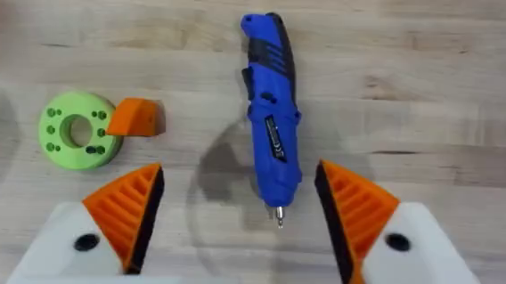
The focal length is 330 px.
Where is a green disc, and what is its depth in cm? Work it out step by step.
Location: (76, 103)
Edges: (68, 93), (87, 168)
Size in the image = sqrt((87 - 68)^2 + (168 - 93)^2) = 77 px
Physical size ≈ 8.6 cm
Distance = focal length * physical size / size in the image = 330 * 8.6 / 77 = 36.9 cm
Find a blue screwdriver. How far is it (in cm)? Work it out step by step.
Location: (274, 115)
Edges: (251, 122), (300, 116)
Size in the image = sqrt((300 - 251)^2 + (122 - 116)^2) = 49 px
Physical size ≈ 5.4 cm
Distance = focal length * physical size / size in the image = 330 * 5.4 / 49 = 36.4 cm
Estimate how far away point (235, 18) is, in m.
0.369
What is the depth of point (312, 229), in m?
0.378
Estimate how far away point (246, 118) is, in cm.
37.4
